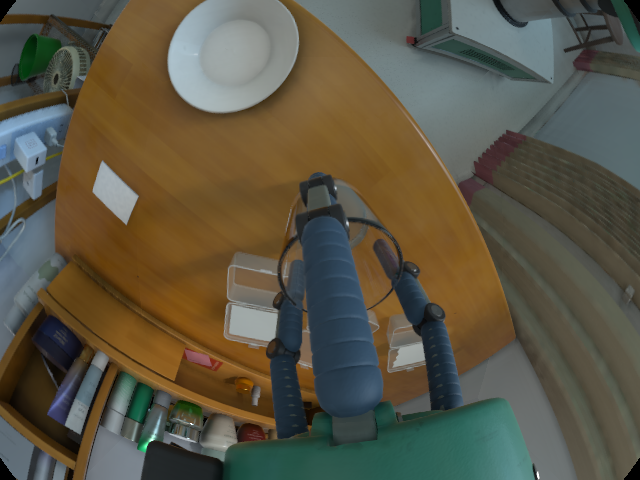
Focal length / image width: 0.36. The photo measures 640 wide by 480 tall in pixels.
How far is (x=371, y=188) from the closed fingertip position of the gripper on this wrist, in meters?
0.078

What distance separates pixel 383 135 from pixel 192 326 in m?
0.380

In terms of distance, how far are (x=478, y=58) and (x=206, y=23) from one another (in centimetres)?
98.1

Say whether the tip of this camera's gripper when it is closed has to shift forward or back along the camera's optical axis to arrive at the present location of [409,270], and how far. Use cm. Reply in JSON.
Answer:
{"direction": "back", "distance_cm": 2.3}

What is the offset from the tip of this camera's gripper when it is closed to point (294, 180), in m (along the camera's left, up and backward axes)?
(0.035, 0.057, -0.036)

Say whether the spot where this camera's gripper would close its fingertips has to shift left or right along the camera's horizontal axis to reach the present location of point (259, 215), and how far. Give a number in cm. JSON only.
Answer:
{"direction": "left", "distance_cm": 7.2}

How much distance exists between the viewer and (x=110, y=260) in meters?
0.248

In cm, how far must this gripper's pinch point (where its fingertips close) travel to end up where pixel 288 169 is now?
8.3

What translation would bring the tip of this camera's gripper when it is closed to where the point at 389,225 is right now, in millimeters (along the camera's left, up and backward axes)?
(-63, 17, -67)

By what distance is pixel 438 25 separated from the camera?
451 mm

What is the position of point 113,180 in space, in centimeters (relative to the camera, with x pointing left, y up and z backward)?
(23.8, 6.9, -18.8)

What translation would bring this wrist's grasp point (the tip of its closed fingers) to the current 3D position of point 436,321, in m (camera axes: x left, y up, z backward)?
(-0.055, -0.045, 0.059)

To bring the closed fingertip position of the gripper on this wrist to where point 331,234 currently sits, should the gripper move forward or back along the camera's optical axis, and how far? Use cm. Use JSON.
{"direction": "back", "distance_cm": 10.4}

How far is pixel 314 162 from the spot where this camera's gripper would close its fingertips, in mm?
79

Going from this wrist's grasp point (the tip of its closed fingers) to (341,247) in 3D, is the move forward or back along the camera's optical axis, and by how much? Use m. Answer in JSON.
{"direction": "back", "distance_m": 0.107}

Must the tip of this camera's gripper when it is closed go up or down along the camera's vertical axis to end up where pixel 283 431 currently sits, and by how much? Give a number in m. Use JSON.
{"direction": "down", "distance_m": 0.087}

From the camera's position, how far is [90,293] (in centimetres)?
23.6

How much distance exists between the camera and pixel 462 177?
983mm

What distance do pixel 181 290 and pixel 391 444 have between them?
32.7cm

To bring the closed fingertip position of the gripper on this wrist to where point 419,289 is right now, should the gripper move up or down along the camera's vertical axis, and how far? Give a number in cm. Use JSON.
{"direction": "down", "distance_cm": 3.1}
